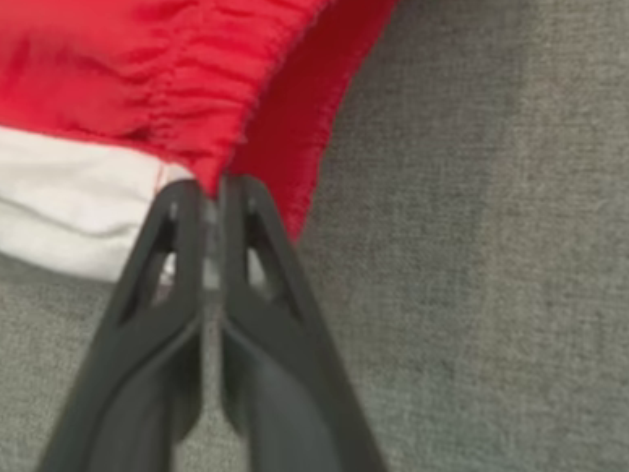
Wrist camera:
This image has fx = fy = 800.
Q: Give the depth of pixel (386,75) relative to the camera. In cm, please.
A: 16.9 cm.
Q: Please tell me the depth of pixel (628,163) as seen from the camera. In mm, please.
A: That's 144 mm.
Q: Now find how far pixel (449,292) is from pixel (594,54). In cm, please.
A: Somewhere around 5.1 cm.
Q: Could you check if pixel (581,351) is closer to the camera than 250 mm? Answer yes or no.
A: yes
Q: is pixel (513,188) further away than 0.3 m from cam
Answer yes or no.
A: no
